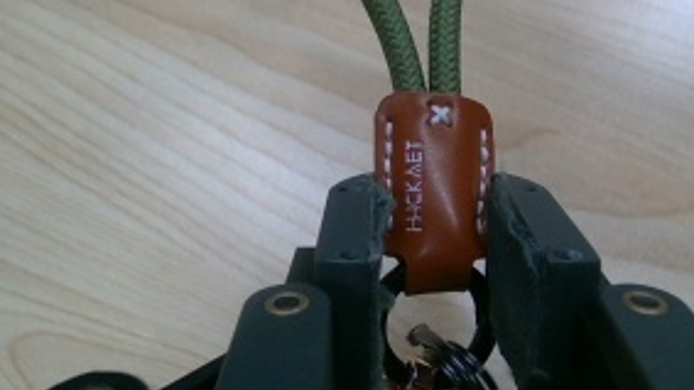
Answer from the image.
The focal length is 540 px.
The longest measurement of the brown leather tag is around 3.5 centimetres.
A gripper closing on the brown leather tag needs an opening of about 1.8 centimetres.
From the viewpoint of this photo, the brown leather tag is 9.5 centimetres away.
